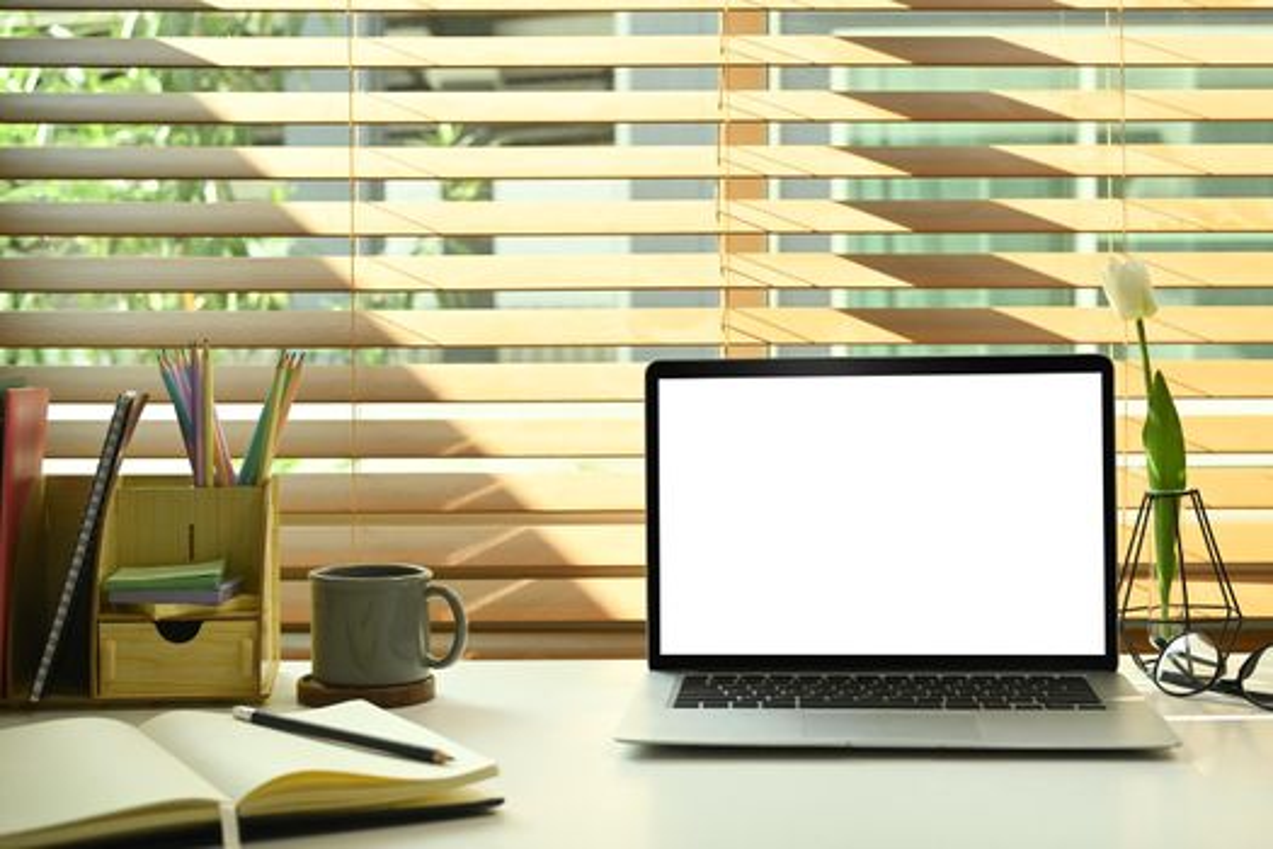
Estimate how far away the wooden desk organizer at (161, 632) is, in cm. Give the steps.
Edge pixels: (22, 590), (280, 590)
True size ≈ 16.2 cm
Apparent size = 280 − 22 = 258 px
Focal length ≈ 3380 px
Distance = focal length × true size ÷ apparent size = 3380 × 16.2 ÷ 258 = 212.2 cm
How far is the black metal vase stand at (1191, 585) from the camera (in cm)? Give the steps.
Edge pixels: (1148, 491), (1148, 656)
True size ≈ 10.6 cm
Apparent size = 656 − 491 = 165 px
Distance = focal length × true size ÷ apparent size = 3380 × 10.6 ÷ 165 = 217.1 cm
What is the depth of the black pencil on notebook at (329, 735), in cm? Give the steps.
Edge pixels: (232, 711), (451, 760)
True size ≈ 12.8 cm
Apparent size = √((451 − 232)² + (760 − 711)²) = 224 px
Distance = focal length × true size ÷ apparent size = 3380 × 12.8 ÷ 224 = 193.1 cm
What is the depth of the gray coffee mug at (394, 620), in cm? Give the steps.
Edge pixels: (311, 625), (468, 625)
True size ≈ 9.8 cm
Apparent size = 468 − 311 = 157 px
Distance = focal length × true size ÷ apparent size = 3380 × 9.8 ÷ 157 = 211.0 cm
